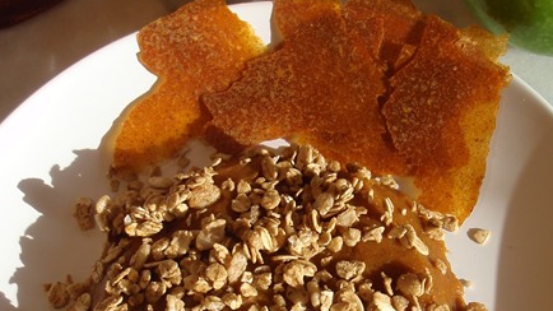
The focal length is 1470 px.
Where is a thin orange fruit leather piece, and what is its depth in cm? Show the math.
Pixel: (446, 115)
Opposite edges: (441, 209), (451, 26)
Size in the image = √((451 - 441)² + (209 - 26)²) = 183 px
Physical size ≈ 6.1 cm
Distance from the camera = focal length · physical size / size in the image = 1470 · 6.1 / 183 = 49.0 cm
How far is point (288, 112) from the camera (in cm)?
49.5
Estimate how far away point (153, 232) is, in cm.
46.6
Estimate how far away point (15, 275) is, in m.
0.480
